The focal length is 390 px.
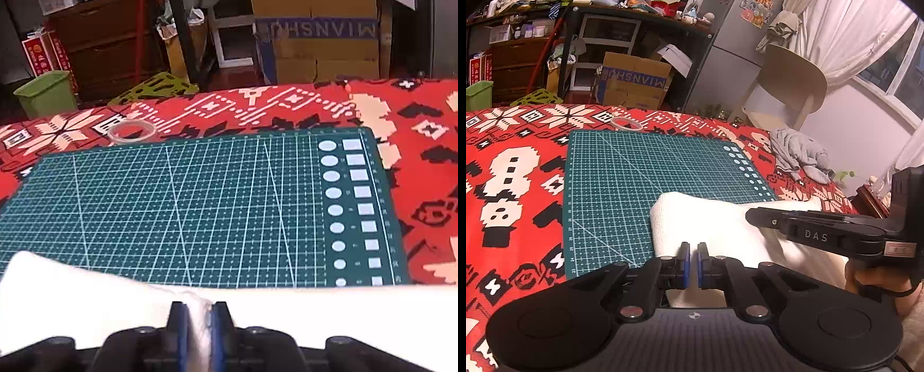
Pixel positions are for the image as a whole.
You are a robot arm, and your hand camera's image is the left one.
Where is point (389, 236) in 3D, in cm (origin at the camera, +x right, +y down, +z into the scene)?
(9.1, 2.7, 20.8)

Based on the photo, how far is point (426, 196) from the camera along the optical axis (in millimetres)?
229

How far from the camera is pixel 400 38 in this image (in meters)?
1.423

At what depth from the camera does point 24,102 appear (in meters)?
1.493

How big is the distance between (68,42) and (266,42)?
0.907 m

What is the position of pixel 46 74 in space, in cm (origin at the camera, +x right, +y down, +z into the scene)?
(-81.5, -52.4, 160.2)

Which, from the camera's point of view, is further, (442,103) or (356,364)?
(442,103)

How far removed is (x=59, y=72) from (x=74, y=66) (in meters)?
0.142

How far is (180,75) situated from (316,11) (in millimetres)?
648

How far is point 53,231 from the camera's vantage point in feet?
0.867

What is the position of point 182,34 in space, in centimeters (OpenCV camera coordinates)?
(-17.2, -58.9, 143.7)

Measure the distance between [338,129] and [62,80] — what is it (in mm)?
1516

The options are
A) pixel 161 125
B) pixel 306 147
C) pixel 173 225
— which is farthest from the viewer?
pixel 161 125

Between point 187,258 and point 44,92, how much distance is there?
1.525 meters

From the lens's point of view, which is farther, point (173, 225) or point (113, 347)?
point (173, 225)

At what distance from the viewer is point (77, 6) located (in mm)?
1520

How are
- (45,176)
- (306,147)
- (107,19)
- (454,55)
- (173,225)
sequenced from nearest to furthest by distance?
(173,225), (306,147), (45,176), (454,55), (107,19)

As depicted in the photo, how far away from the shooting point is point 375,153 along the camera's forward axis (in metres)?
0.272

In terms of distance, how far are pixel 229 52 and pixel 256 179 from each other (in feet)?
5.423

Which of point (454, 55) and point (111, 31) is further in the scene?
point (111, 31)

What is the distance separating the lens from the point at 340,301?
0.164 meters

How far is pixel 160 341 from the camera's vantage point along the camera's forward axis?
95 millimetres

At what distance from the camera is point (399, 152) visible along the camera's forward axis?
0.887 feet
